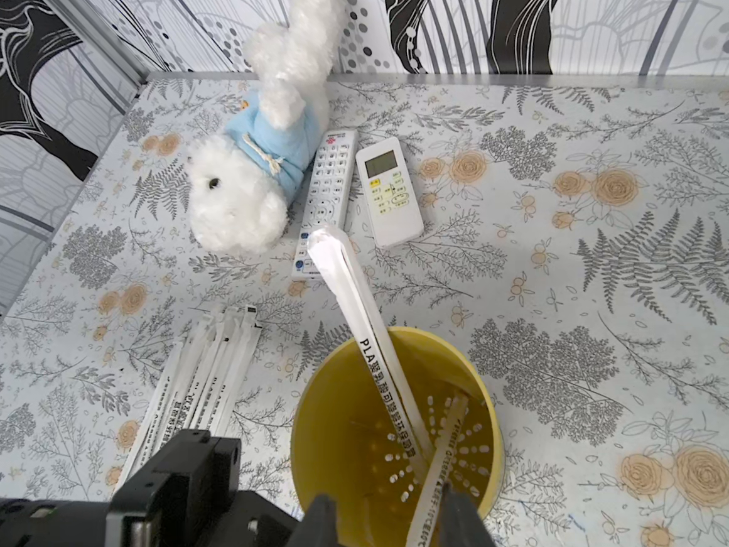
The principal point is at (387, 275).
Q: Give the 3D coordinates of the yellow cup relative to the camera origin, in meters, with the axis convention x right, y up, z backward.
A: [-0.037, -0.102, -0.266]
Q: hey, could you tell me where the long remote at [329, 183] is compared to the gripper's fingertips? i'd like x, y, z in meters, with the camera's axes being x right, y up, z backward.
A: [-0.069, 0.150, -0.390]
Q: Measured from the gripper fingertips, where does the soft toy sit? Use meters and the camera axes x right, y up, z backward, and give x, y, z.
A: [-0.148, 0.155, -0.341]
